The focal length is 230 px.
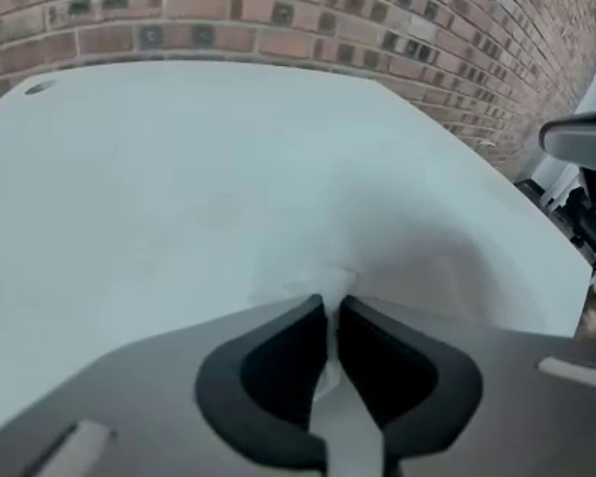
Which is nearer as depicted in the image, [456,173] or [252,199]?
[252,199]

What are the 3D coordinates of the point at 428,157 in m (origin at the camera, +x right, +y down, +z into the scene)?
(0.168, -0.100, 0.248)

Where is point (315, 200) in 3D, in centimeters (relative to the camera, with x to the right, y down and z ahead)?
(1.3, -2.8, 17.1)

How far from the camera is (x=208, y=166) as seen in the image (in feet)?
0.576

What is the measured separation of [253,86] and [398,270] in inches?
12.76

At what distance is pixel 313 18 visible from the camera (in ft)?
1.073

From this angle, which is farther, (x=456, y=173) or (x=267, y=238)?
(x=456, y=173)

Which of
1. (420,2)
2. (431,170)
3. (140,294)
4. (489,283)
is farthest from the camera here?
(420,2)

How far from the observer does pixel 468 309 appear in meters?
0.129

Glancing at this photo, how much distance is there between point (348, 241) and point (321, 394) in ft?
0.311

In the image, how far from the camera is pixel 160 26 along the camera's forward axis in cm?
27.0

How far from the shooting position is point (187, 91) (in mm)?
252

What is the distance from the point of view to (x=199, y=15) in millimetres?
276

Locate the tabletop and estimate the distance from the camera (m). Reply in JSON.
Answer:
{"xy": [196, 176], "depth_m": 0.166}

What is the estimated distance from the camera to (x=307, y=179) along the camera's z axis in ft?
0.604

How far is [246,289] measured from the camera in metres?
0.124

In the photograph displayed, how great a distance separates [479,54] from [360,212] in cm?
87.1

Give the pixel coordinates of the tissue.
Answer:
[331,292]

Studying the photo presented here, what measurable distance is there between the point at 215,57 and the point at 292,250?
448mm
